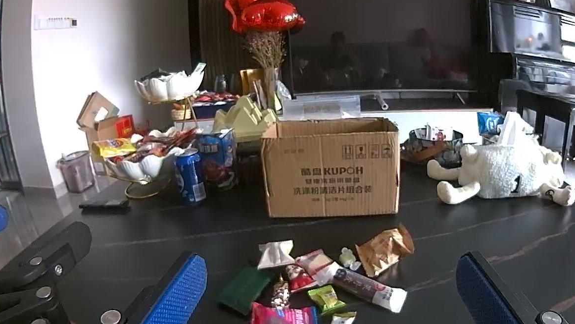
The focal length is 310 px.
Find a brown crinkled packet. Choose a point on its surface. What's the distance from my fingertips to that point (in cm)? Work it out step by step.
Where the fingertips would meet: at (333, 246), depth: about 12.9 cm
Brown crinkled packet: at (384, 249), depth: about 39.8 cm
Ahead = object depth - fingertip depth = 39.8 - 12.9 = 26.9 cm
Right of the fingertips: about 7.0 cm
Down from the fingertips: about 8.2 cm
Straight-line distance = sqrt(ahead^2 + right^2 + down^2) = sqrt(26.9^2 + 7.0^2 + 8.2^2) = 29.0 cm
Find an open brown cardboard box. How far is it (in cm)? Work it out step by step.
Pixel: (331, 167)
Edges: (262, 170), (399, 166)
Size in the image = sqrt((399 - 262)^2 + (170 - 166)^2) = 137 px
Physical size: about 23.1 cm
Distance from the camera = focal length * physical size / size in the image = 310 * 23.1 / 137 = 52.3 cm
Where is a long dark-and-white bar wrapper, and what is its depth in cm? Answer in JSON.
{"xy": [370, 289], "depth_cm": 34.6}
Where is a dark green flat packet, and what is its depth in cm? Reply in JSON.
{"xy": [242, 289], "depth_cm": 36.1}
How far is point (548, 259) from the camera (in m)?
0.365
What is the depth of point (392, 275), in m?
0.388
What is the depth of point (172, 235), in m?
0.497
